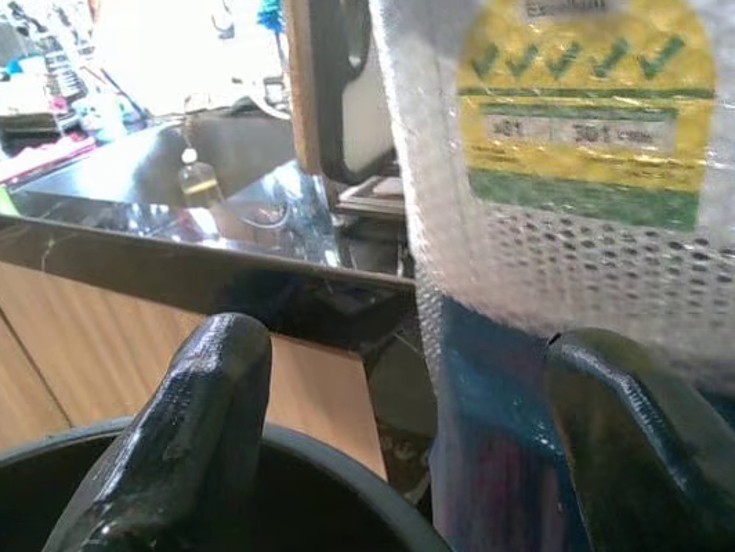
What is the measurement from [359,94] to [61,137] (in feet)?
3.252

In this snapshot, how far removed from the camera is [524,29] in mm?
187

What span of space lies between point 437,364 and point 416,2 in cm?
26.6

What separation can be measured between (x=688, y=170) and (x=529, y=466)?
0.649ft

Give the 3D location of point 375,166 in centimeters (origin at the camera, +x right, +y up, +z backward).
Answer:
(0.6, 9.0, -46.8)

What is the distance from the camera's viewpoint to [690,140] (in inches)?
6.78

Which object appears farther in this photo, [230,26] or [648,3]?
[230,26]

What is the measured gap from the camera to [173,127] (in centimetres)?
114.3

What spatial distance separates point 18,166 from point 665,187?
1157 millimetres

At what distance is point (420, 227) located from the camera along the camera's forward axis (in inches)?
11.25

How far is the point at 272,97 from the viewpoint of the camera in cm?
105.7

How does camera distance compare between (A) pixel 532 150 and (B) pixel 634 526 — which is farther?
(A) pixel 532 150

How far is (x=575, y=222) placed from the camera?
0.214 m

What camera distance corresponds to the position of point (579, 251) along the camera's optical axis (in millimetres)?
220

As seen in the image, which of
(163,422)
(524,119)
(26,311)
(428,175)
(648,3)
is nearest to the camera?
(163,422)

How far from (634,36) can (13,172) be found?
3.732 ft

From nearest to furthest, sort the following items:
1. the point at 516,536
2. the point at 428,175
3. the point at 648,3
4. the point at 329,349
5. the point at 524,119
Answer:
the point at 648,3
the point at 524,119
the point at 428,175
the point at 516,536
the point at 329,349

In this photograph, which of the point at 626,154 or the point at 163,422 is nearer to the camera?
the point at 163,422

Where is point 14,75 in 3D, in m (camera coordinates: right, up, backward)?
(-0.774, 0.439, -1.226)

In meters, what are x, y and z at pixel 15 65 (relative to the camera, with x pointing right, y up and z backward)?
(-0.762, 0.455, -1.213)

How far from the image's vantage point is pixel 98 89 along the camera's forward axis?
1.193m

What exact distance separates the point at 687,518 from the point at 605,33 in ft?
0.501

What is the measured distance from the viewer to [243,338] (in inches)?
3.49
